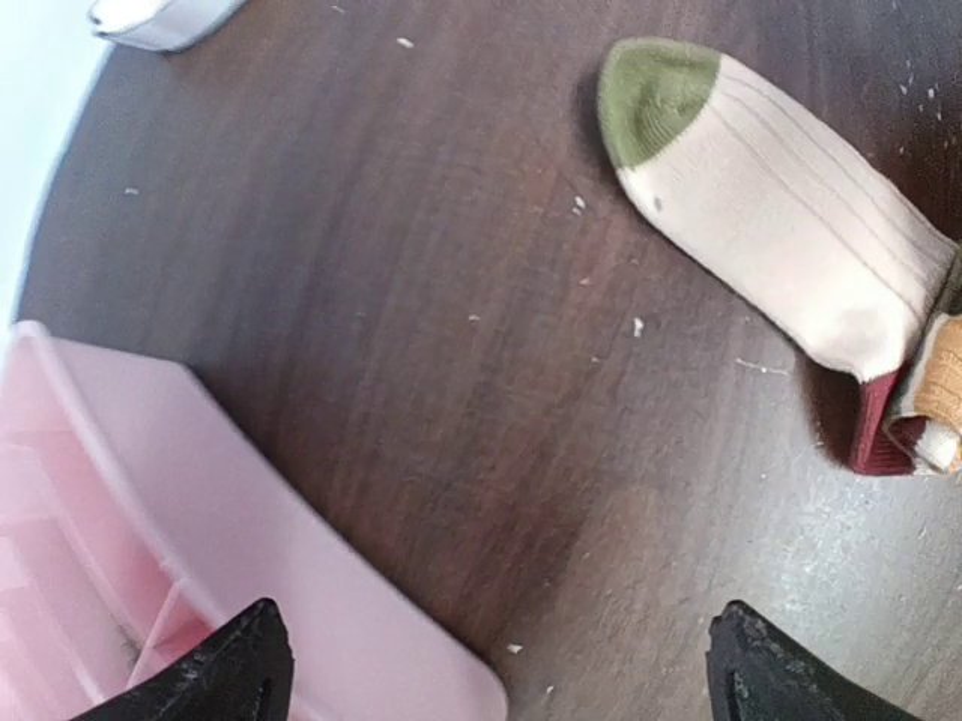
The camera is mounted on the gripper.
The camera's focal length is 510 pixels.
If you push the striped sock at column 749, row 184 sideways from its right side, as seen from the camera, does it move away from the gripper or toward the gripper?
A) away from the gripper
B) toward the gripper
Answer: B) toward the gripper
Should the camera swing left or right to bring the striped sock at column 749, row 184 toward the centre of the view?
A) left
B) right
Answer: B) right
